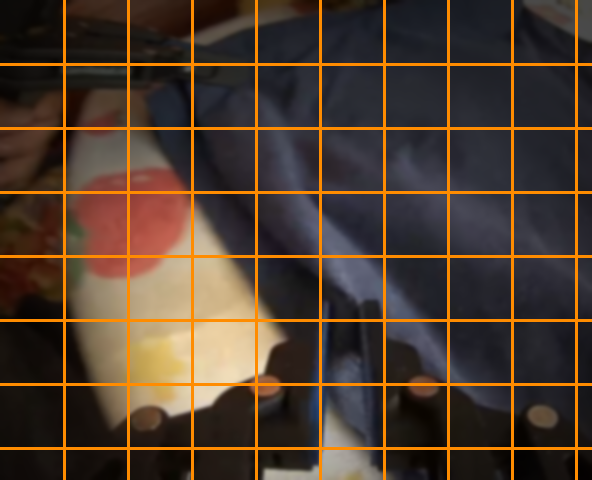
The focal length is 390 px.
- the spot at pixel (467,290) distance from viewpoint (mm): 114
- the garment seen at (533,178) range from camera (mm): 140
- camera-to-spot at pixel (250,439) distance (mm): 65
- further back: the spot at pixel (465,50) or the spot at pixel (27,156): spot at pixel (465,50)
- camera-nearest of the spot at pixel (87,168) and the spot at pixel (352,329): spot at pixel (352,329)
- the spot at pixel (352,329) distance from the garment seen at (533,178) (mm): 103
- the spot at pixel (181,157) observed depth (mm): 179
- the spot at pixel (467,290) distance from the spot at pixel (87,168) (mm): 190
